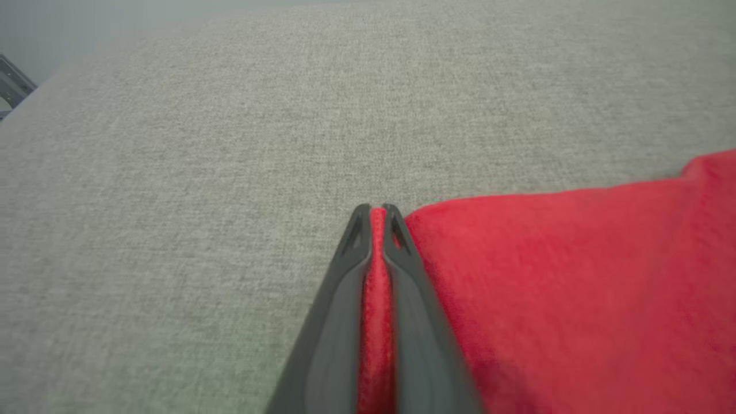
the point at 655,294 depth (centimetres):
7.4
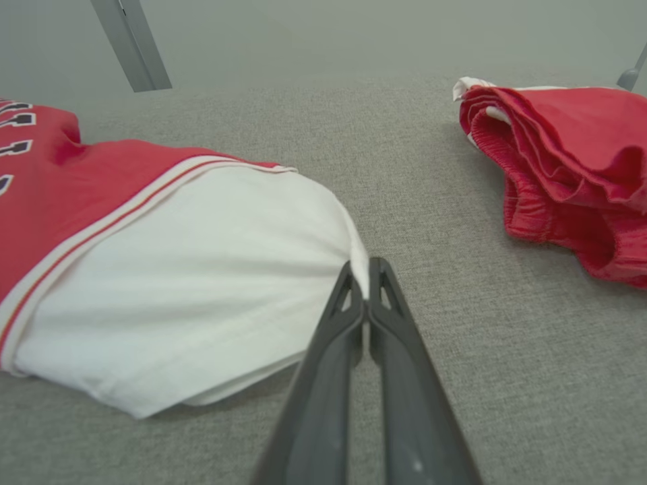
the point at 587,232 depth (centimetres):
13.9
